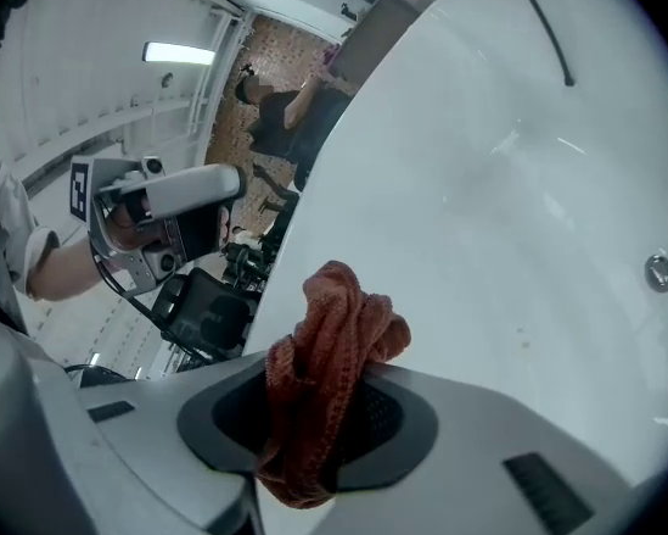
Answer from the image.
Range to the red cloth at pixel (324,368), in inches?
3.1 in from the camera.
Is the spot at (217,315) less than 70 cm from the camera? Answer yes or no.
No.
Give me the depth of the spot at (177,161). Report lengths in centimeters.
The spot at (177,161) sits about 205.0 cm away.
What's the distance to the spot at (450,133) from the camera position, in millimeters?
Estimated at 443 mm.
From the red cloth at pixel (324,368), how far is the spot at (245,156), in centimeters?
Around 338.6 cm, point to point.
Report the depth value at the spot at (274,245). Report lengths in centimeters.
Looks like 264.0 cm.
